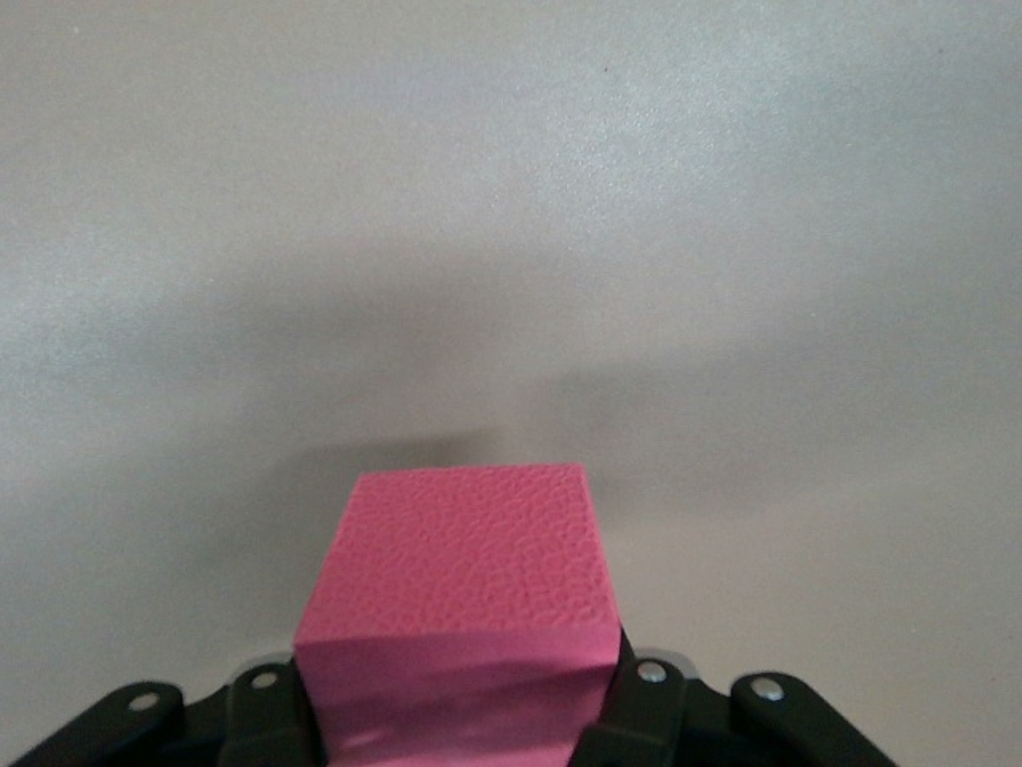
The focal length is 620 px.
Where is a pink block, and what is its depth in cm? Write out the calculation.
Pixel: (459, 638)
Opposite edges: (304, 615), (617, 615)
Span in pixels = 617 - 304 = 313 px
True span: about 5.8 cm
Distance = focal length * true span / span in pixels = 620 * 5.8 / 313 = 11.5 cm
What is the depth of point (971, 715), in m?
0.284
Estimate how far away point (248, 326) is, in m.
0.221
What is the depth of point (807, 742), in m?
0.093
